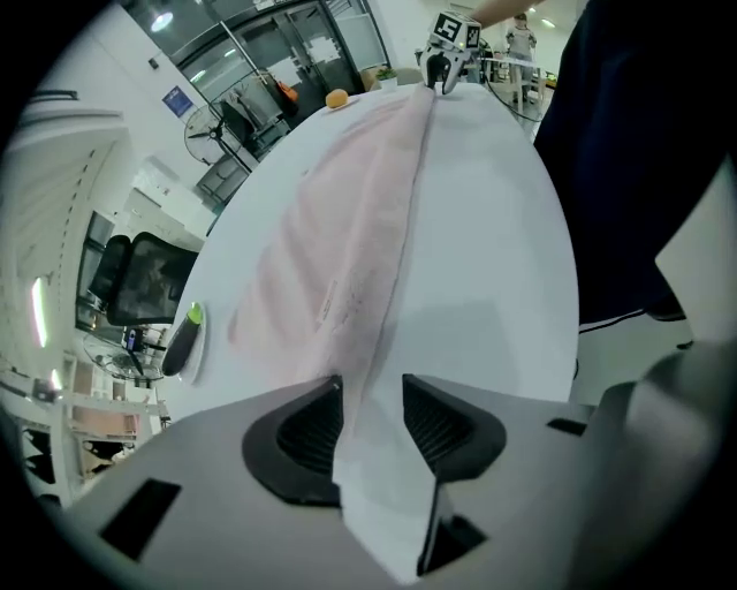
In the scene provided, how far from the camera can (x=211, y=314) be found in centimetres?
23.3

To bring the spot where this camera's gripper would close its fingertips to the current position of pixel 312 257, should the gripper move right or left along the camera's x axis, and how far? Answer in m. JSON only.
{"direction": "left", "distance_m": 0.069}

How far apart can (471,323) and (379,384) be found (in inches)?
3.28

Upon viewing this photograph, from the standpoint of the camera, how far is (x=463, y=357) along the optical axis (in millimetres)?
111

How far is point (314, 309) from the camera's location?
0.159 metres

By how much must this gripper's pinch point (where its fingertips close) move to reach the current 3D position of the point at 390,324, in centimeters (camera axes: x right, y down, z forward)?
(0.9, -2.9, 2.6)

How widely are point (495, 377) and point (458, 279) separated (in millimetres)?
79

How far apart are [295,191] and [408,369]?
12.36 inches

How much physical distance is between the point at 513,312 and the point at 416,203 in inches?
5.52

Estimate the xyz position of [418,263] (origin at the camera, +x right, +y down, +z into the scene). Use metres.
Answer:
(0.043, -0.027, 0.147)

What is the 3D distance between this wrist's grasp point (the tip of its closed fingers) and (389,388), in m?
0.022

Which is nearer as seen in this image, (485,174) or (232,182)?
(485,174)

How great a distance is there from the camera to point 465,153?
0.582 ft

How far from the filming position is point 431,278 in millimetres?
139

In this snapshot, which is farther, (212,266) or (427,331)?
(212,266)

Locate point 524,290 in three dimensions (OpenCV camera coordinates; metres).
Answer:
(0.122, -0.003, 0.110)

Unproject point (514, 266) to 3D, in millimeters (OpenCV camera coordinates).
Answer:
(120, -23, 119)

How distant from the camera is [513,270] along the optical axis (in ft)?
0.388

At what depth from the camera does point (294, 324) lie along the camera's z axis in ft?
0.539

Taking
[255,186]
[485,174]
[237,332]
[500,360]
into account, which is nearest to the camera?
[500,360]

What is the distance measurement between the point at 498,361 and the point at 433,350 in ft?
0.157

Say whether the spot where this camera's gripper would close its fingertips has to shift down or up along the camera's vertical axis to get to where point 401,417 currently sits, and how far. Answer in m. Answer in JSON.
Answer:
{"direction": "down", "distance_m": 0.037}

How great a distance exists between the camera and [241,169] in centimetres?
207.8

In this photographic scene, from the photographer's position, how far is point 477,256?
13.2cm

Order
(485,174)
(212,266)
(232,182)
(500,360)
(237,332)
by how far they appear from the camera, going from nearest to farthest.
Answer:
(500,360), (485,174), (237,332), (212,266), (232,182)

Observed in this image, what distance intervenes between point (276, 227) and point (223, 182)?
10.940 feet

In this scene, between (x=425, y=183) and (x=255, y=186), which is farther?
(x=255, y=186)
